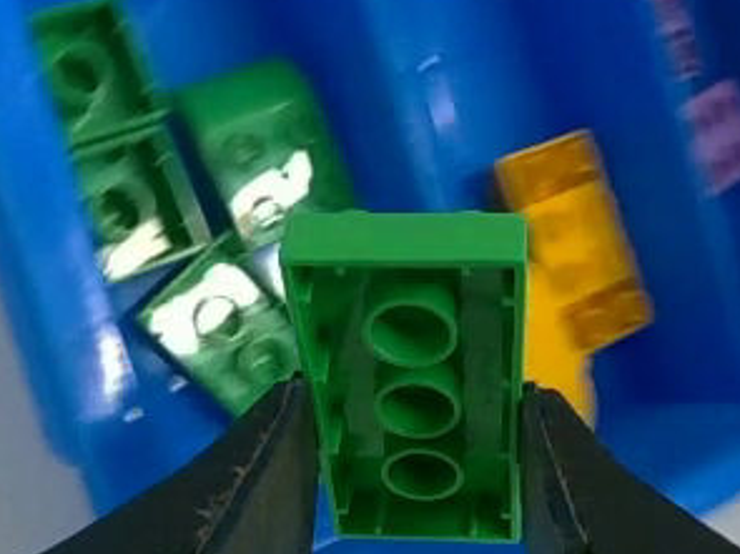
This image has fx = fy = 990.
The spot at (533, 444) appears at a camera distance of 0.120 metres.
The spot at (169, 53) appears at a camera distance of 0.268 metres.
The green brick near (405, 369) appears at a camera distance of 0.138 metres.
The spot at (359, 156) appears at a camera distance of 0.258 metres.
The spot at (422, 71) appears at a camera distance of 0.301 metres.
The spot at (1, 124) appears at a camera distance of 0.176 metres.
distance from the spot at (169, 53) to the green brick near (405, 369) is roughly 0.160 metres
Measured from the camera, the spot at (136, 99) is 0.245 metres away.
